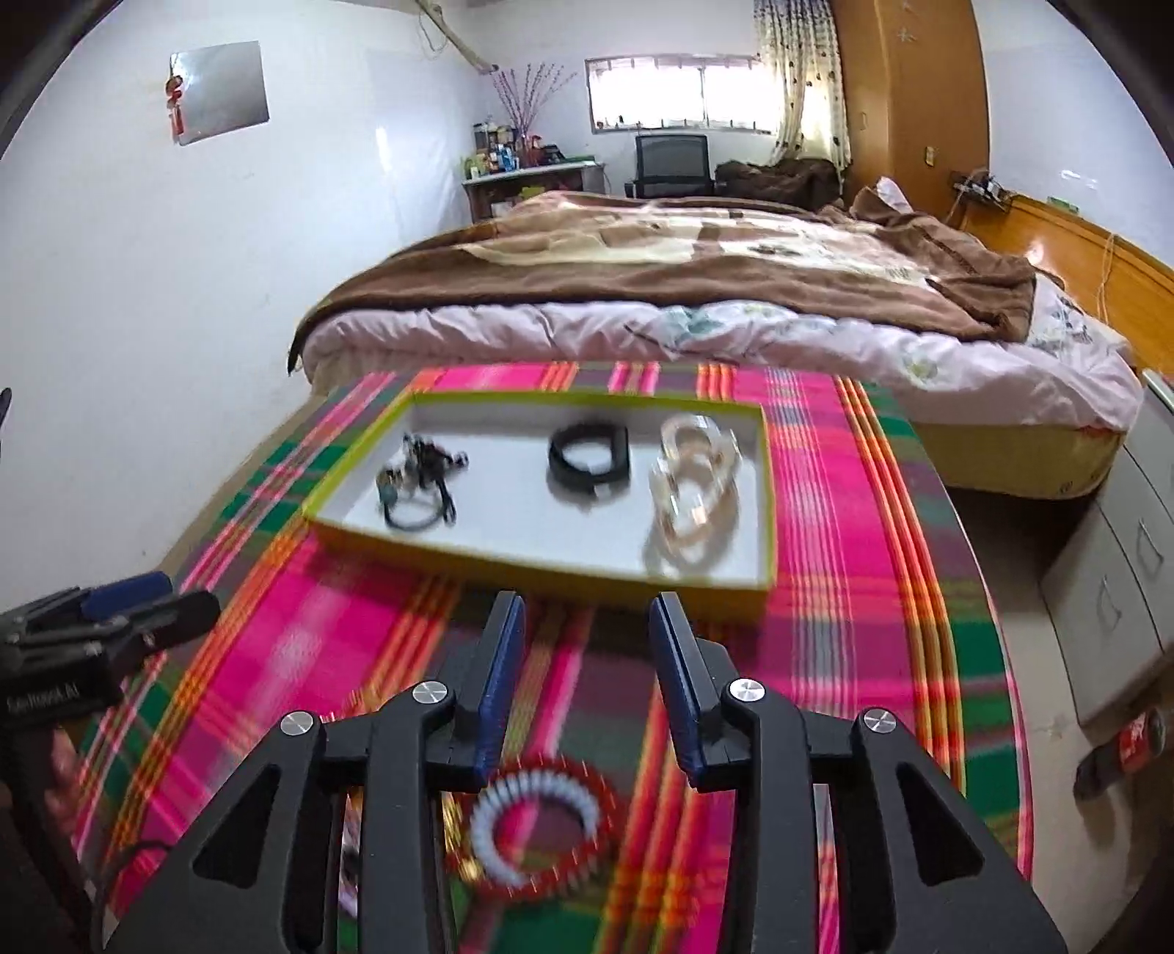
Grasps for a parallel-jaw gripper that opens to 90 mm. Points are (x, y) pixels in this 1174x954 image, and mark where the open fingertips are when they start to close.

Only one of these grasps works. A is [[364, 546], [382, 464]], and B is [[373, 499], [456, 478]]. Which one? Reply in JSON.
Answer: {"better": "B", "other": "slips"}

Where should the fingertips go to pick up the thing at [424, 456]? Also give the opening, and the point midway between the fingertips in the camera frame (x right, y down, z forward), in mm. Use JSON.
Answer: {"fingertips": [[375, 485], [473, 489]], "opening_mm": 83, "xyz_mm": [-113, -4, 300]}

